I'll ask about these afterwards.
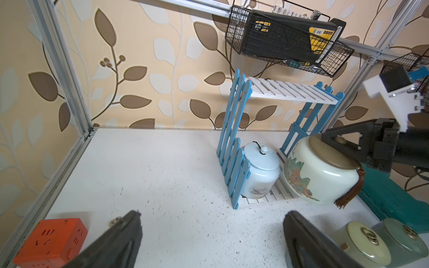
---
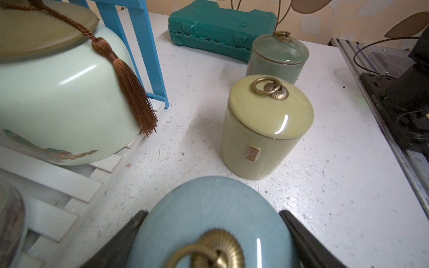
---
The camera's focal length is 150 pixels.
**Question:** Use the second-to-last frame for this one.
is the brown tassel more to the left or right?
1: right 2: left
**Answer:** 1

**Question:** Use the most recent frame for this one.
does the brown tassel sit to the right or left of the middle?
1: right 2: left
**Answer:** 2

